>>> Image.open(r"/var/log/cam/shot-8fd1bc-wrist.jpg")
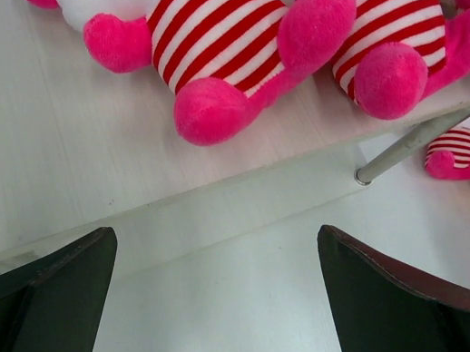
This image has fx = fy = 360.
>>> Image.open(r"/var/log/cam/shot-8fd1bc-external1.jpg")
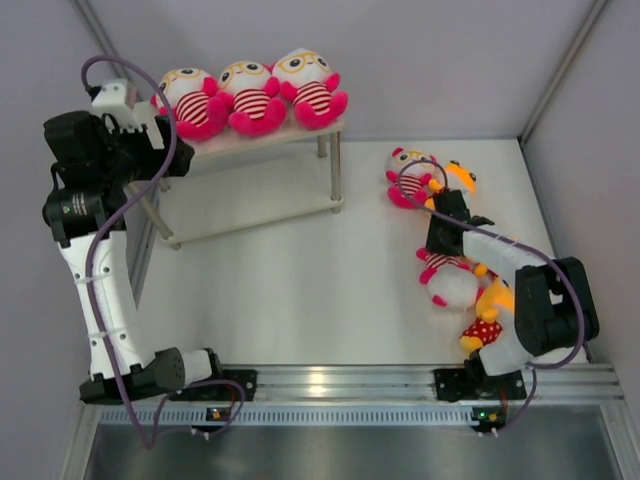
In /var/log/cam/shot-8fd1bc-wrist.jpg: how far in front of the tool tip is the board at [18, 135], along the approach 8.9 cm
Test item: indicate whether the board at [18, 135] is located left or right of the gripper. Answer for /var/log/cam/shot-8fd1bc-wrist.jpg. left
